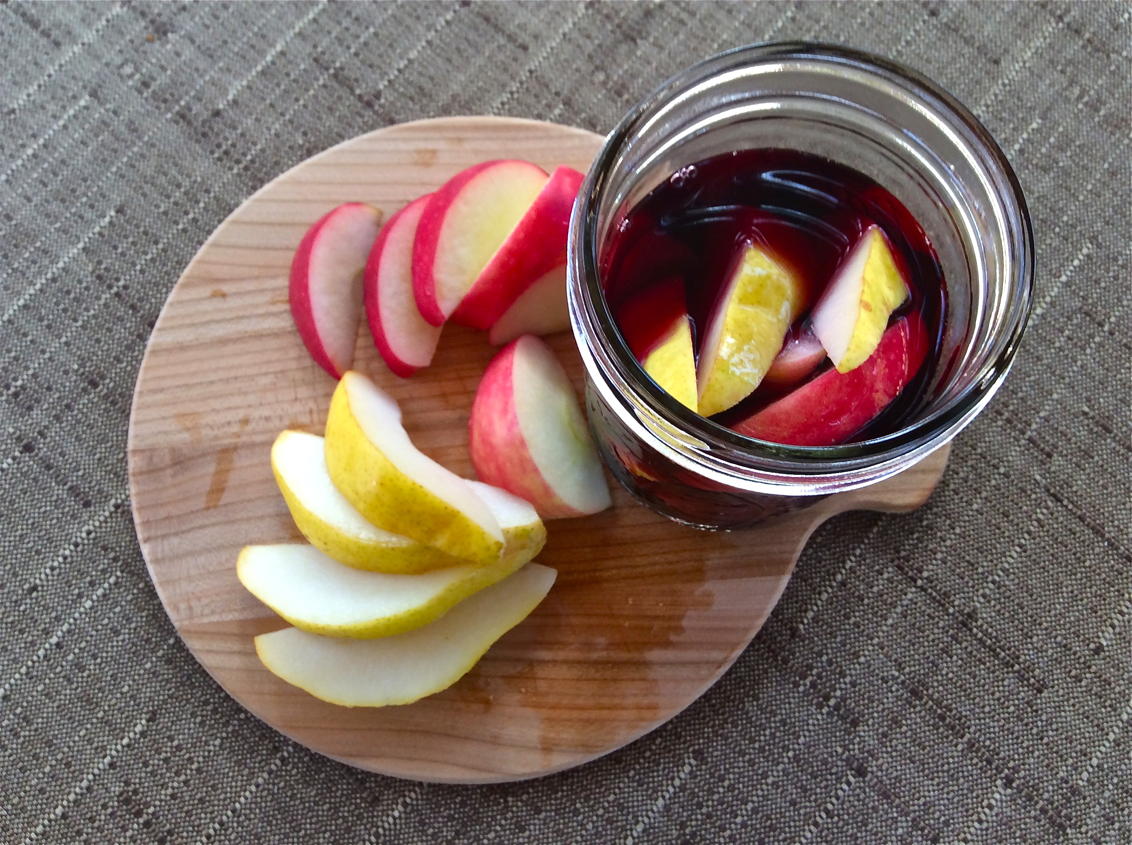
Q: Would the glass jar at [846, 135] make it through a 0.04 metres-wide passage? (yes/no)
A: no
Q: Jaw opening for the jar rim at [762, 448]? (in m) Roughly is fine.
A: 0.09 metres
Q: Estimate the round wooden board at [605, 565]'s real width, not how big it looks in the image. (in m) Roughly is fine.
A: 0.17 metres
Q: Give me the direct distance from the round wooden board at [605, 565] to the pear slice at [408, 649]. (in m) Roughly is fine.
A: 0.05 metres
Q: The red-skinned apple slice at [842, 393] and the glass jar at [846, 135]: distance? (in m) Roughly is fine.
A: 0.06 metres
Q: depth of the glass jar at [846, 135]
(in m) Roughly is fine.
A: 0.27 metres
